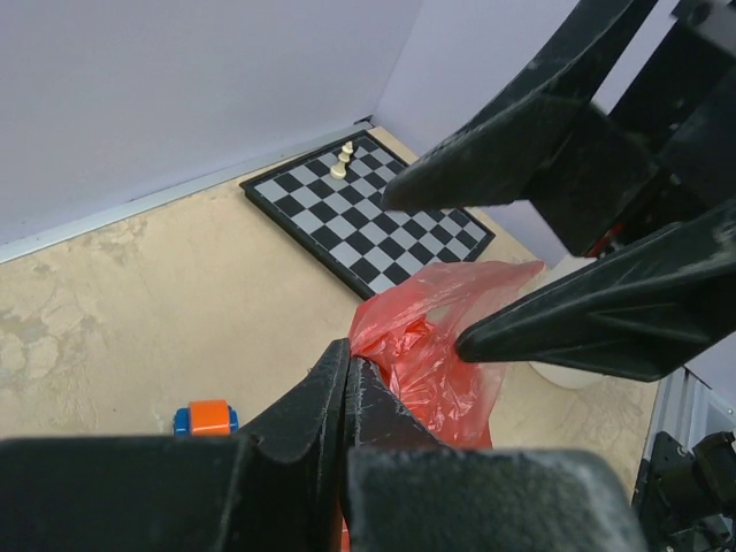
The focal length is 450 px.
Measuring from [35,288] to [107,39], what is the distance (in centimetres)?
25.6

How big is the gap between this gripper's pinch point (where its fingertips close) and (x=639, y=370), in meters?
0.101

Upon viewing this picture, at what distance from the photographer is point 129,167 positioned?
1.795 feet

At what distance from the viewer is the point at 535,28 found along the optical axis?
71.7 centimetres

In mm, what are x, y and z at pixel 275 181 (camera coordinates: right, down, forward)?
(-148, -145, 662)

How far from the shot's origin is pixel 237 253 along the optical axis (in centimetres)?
58.0

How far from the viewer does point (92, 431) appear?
0.394 m

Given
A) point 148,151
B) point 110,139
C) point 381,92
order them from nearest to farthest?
point 110,139 → point 148,151 → point 381,92

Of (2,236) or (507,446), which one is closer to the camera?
(2,236)

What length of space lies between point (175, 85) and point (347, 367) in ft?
1.712

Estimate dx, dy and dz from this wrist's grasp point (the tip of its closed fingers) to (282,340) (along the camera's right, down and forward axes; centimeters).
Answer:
(-10.1, 4.8, 37.8)

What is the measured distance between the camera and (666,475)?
1.966 ft

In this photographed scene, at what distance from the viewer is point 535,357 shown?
145mm

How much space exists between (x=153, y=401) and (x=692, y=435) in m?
0.782

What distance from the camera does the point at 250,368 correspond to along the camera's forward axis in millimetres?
490

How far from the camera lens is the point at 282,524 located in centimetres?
5.4

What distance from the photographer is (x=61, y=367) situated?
41.6 centimetres

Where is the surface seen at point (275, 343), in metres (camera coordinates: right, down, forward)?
(-0.116, 0.074, 0.522)

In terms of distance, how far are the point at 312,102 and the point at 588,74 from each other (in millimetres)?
665

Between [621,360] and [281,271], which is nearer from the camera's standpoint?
[621,360]

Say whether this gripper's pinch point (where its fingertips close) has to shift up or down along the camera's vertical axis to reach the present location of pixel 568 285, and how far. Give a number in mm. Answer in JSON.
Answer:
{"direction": "up", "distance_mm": 23}

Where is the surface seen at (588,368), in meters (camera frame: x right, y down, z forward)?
(0.072, 0.030, 0.151)

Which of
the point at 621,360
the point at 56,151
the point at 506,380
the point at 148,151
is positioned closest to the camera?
the point at 621,360

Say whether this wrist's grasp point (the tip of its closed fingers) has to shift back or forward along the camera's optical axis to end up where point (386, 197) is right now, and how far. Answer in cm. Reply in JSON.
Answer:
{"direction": "forward", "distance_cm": 2.7}

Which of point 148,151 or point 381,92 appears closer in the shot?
point 148,151

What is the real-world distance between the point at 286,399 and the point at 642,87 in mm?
172

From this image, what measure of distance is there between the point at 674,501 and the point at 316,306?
0.531 m
